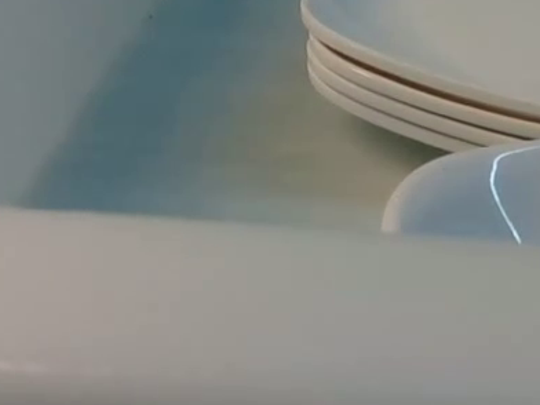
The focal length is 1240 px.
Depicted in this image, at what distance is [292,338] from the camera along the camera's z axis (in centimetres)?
13.4

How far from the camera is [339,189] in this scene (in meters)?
0.416

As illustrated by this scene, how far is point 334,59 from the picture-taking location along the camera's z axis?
1.331 feet

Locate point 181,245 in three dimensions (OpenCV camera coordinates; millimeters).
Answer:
(-10, 5, 147)

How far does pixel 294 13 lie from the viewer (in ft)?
1.733

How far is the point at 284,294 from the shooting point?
0.140m

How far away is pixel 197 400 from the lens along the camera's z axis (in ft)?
0.426

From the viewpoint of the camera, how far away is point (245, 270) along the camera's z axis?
0.143 metres

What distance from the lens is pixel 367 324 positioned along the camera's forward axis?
13.4 cm

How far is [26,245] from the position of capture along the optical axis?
0.489ft

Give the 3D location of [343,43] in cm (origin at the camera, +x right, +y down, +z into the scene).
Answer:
(2.3, -5.1, 40.1)

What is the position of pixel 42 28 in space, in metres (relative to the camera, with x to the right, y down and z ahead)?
(-0.075, -0.058, 0.442)
